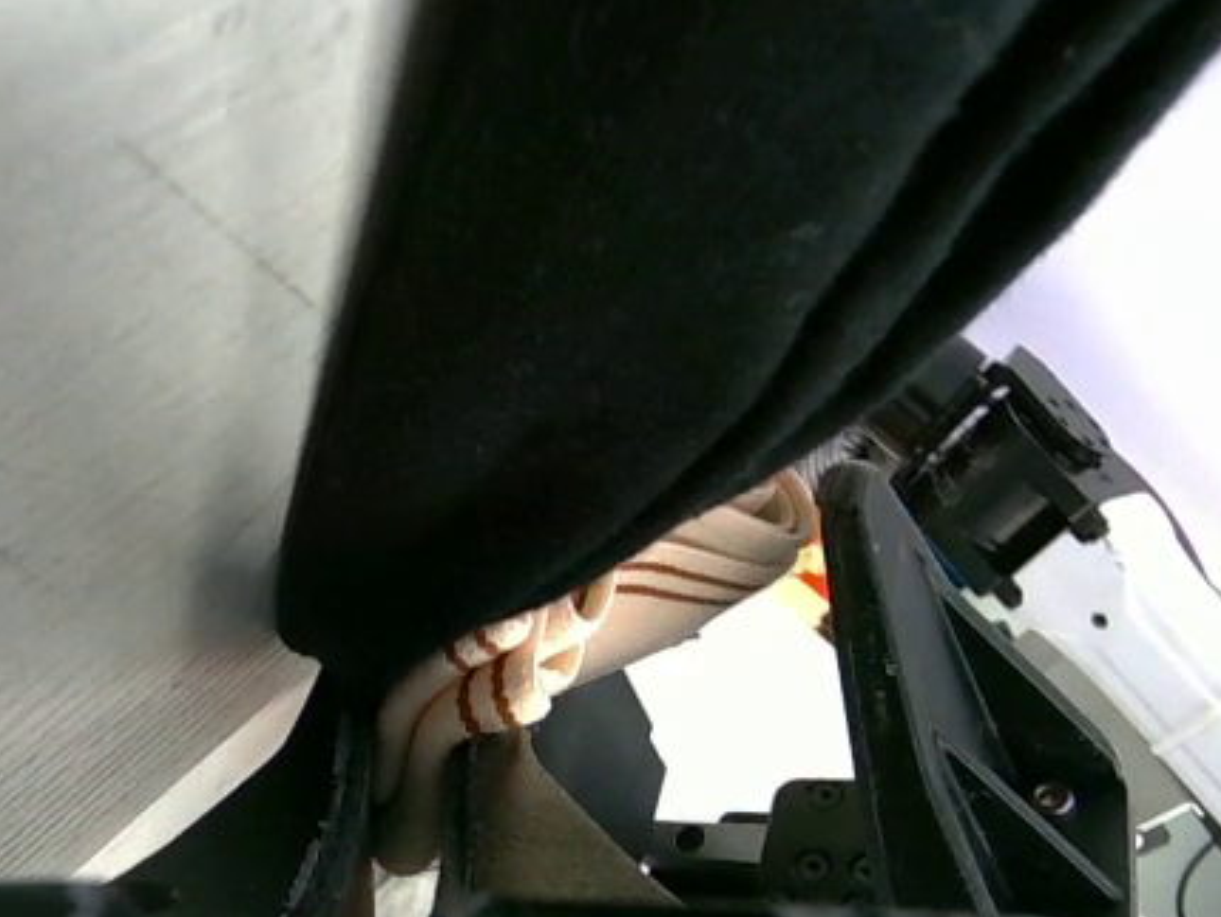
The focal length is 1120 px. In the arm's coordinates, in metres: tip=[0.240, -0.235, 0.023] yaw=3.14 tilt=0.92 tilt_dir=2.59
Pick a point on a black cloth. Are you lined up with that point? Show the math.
Black cloth: pixel (745, 120)
Spot straight below the gripper: (377, 628)
Offset right in the image ≈ 0.027 m
Offset up in the image ≈ 0.096 m
Image right, in the arm's axes = (cos(yaw), sin(yaw)) = (cos(3.14), sin(3.14)) = (-1.000, 0.002)
Image up, in the arm's axes = (-sin(yaw), cos(yaw)) = (-0.002, -1.000)
Move = offset right · image right + offset up · image up = 0.027 · (-1.000, 0.002) + 0.096 · (-0.002, -1.000) = (-0.027, -0.096) m
Goal = tip + move = (0.240, -0.235) + (-0.027, -0.096) = (0.213, -0.331) m
Distance to move = √((-0.027)² + (-0.096)²) = 0.100 m
Lined up (within 0.02 m)? 0.100 ≥ 0.02, so no
